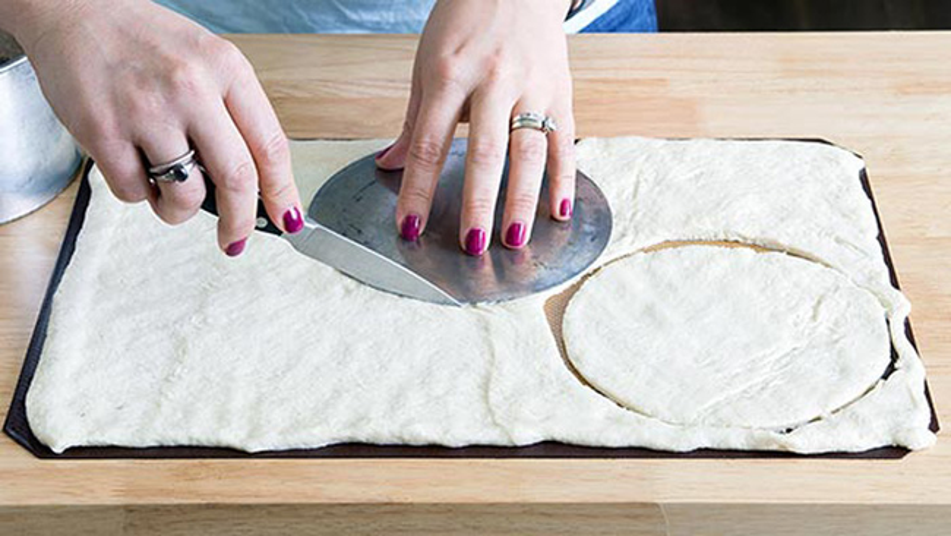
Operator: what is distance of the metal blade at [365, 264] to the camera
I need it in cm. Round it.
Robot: 95
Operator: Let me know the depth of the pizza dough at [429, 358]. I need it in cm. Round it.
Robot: 92
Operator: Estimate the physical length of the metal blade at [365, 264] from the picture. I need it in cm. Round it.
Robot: 9
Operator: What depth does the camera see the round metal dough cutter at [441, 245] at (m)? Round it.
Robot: 0.97
